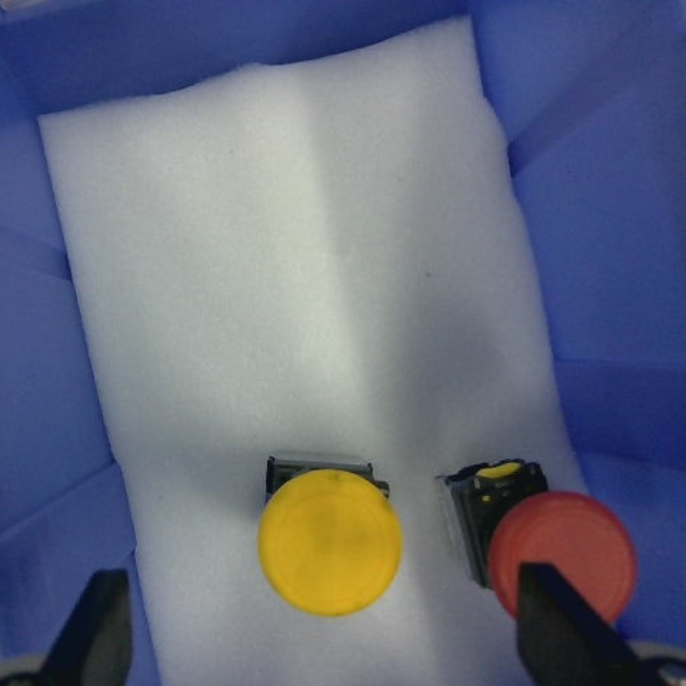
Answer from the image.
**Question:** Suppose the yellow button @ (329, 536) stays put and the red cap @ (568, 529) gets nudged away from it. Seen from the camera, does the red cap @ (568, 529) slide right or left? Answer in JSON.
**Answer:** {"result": "right"}

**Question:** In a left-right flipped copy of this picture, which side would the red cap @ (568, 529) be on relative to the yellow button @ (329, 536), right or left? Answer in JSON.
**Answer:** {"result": "left"}

